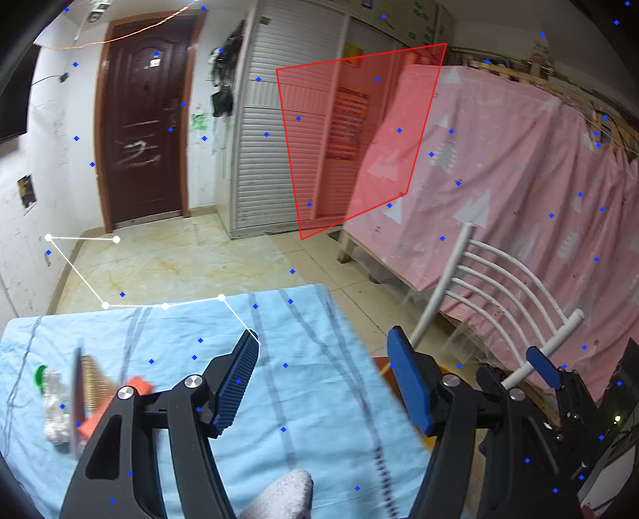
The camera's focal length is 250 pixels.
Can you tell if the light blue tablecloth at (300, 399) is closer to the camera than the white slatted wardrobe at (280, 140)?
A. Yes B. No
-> A
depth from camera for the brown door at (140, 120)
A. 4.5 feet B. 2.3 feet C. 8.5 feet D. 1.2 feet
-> A
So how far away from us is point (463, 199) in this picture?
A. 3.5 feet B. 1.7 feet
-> A
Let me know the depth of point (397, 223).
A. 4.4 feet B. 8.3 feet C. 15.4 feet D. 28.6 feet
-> A
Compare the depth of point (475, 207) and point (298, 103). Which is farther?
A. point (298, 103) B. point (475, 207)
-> A
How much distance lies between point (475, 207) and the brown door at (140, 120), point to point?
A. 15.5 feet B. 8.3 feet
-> B
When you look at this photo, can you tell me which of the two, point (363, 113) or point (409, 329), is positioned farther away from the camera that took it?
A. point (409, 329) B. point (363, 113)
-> B
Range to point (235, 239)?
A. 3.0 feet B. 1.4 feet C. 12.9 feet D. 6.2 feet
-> D
